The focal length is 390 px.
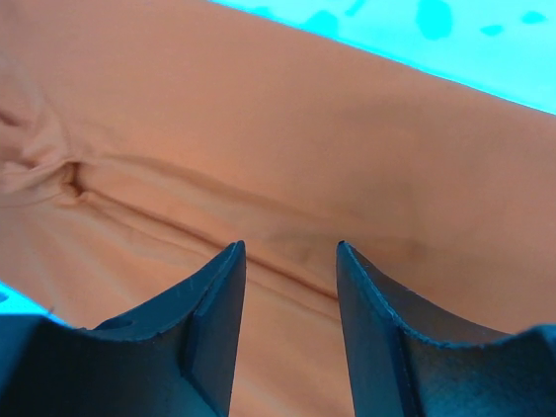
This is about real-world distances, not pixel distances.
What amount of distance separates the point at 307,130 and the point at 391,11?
64 millimetres

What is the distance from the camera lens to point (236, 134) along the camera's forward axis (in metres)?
0.205

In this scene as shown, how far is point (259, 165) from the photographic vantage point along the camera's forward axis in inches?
7.98

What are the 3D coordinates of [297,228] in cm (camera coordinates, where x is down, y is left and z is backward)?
(1.0, -1.0, -20.1)

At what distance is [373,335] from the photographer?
0.082 meters

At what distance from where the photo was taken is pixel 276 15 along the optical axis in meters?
0.187

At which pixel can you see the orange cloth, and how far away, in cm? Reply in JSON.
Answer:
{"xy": [295, 140], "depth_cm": 19.3}

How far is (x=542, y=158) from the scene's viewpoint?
153 millimetres

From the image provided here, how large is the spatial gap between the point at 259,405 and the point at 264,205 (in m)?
0.120

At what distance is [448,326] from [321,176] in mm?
127

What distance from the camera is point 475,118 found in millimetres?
161

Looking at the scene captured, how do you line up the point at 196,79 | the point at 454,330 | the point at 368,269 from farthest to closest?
the point at 196,79 → the point at 368,269 → the point at 454,330

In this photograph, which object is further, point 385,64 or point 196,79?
point 196,79

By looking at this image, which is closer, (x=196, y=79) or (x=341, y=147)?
(x=341, y=147)

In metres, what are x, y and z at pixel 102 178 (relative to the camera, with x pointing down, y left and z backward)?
(-0.019, 0.110, -0.246)

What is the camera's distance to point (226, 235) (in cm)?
21.7

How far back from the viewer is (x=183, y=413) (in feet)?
0.233

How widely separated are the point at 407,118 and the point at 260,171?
0.253 feet
